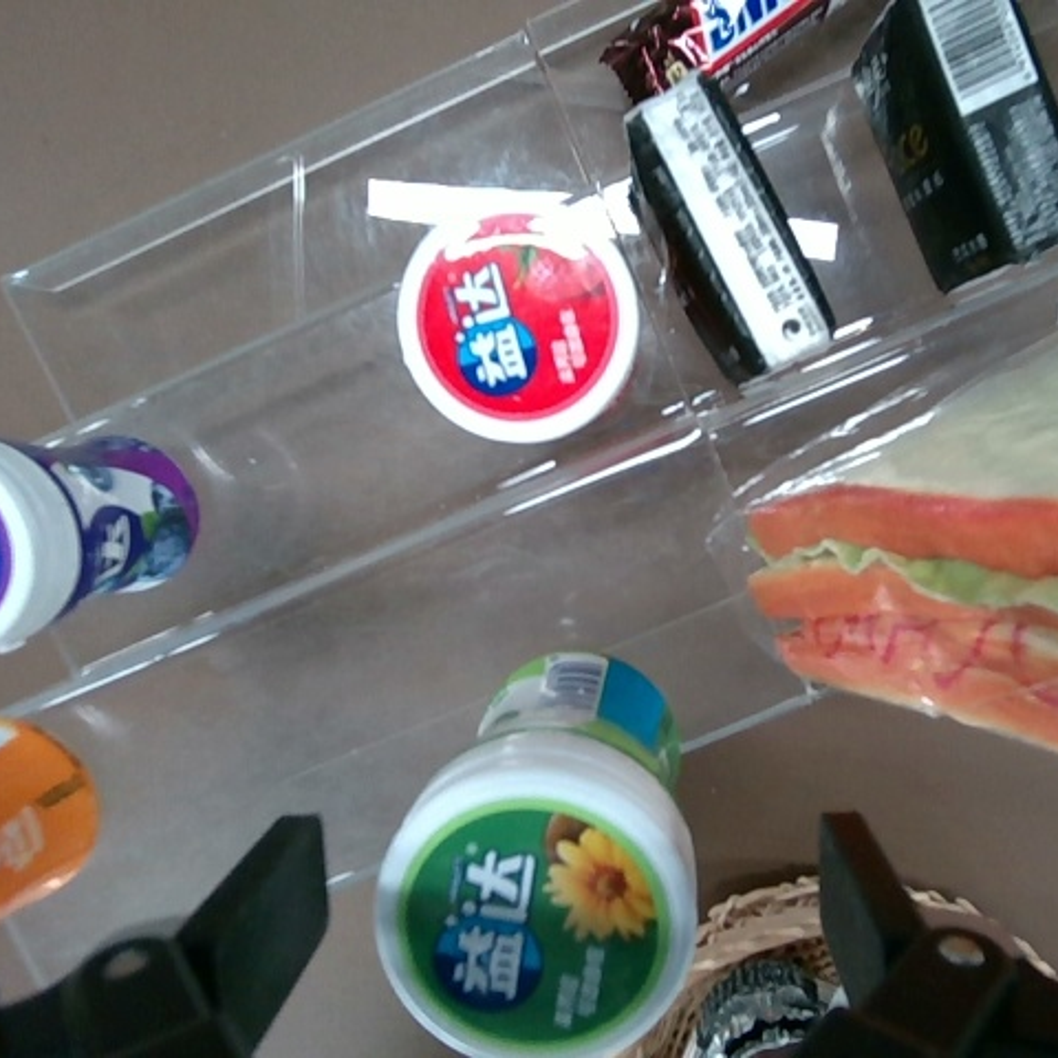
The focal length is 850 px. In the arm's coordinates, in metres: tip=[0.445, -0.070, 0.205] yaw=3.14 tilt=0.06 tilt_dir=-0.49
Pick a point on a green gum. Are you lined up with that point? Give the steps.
Green gum: pixel (534, 904)
Spot straight below the gripper: (580, 822)
Gap right in the picture ≈ -0.006 m
Gap up in the picture ≈ -0.007 m
Picture right, in the arm's axes = (cos(yaw), sin(yaw)) = (cos(3.14), sin(3.14)) = (-1.000, 0.002)
Picture up, in the arm's axes = (-sin(yaw), cos(yaw)) = (-0.002, -1.000)
Move = gap right × picture right + gap up × picture up = -0.006 × (-1.000, 0.002) + (-0.007) × (-0.002, -1.000) = (0.006, 0.007) m
New position = tip + move = (0.445, -0.070) + (0.006, 0.007) = (0.451, -0.063) m
Distance to move = √(0.006² + 0.007²) = 0.009 m
Lined up (within 0.02 m)? 0.009 < 0.02, so yes
